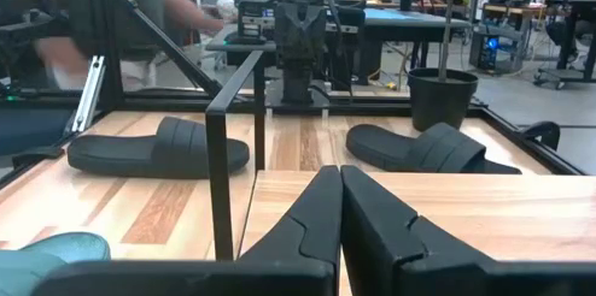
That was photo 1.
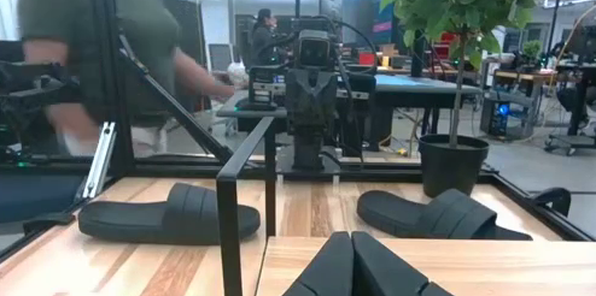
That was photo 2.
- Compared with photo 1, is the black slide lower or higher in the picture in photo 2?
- lower
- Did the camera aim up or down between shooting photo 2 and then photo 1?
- down
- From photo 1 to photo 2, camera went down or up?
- up
